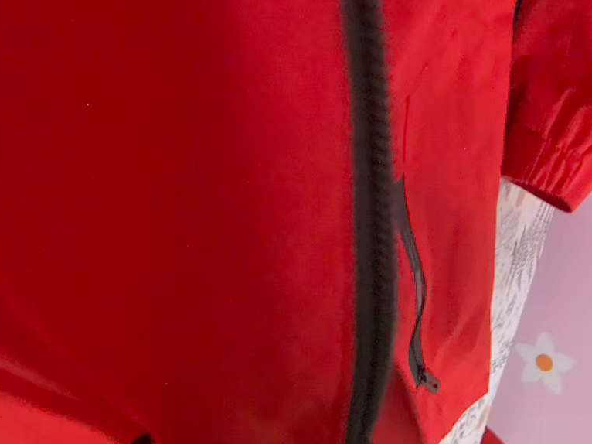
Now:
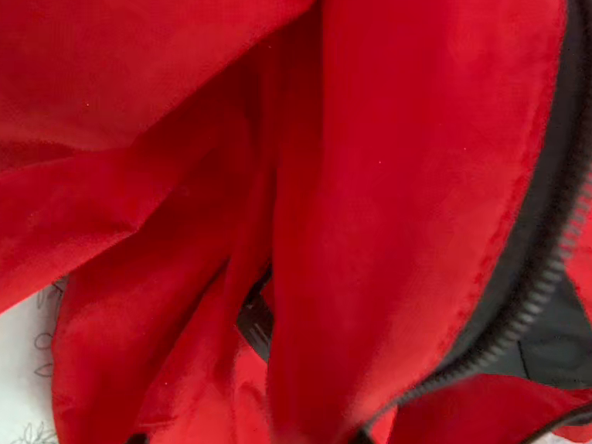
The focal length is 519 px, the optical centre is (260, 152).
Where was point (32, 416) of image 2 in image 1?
out of view
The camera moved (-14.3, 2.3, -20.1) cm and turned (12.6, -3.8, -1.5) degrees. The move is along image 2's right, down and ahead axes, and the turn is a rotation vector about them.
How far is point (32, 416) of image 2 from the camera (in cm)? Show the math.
Same point in image 1: out of view, so can't triangulate
Estimated depth ≈ 18.1 cm
